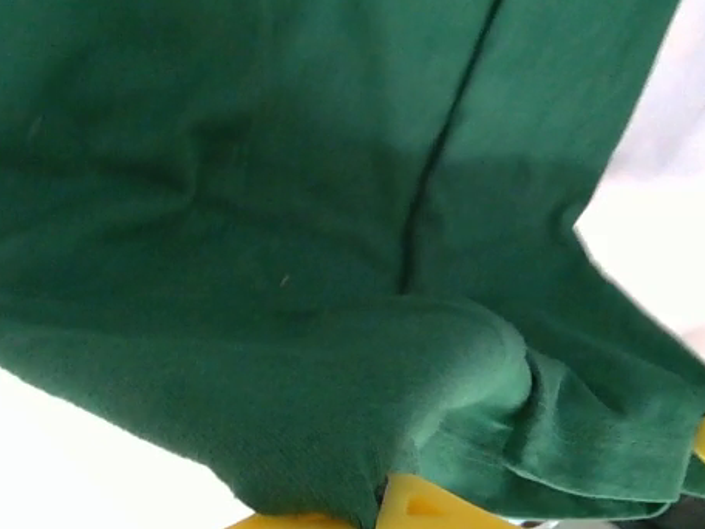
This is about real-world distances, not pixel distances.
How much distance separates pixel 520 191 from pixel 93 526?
0.776ft

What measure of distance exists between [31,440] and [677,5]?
12.82 inches

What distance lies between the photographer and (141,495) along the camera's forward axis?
0.256m

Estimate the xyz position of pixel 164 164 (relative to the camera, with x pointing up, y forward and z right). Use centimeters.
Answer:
(3.0, 18.3, -5.6)

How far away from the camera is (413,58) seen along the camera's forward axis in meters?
0.221

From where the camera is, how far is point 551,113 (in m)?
0.269

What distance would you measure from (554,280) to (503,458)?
105mm

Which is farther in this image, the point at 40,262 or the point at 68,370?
the point at 40,262

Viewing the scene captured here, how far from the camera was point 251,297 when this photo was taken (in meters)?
0.196

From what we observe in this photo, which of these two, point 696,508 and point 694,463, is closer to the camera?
point 694,463

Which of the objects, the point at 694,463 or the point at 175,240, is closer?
the point at 175,240

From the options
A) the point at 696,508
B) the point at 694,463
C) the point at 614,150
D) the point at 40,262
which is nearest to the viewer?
the point at 40,262

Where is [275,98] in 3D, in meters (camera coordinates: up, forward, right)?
(0.054, 0.201, -0.025)

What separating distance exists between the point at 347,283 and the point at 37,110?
0.380 feet

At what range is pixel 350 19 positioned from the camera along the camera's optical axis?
0.658 feet

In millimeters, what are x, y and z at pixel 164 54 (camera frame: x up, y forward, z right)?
(59, 173, -53)

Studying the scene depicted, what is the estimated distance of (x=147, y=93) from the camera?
6.89 inches

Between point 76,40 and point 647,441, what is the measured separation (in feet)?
0.735

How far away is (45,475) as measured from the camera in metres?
0.225

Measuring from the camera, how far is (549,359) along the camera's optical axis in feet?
0.730

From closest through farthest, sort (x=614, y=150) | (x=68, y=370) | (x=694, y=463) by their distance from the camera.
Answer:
(x=68, y=370), (x=694, y=463), (x=614, y=150)

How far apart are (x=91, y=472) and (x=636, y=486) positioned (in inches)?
8.08

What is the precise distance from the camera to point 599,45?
264 mm
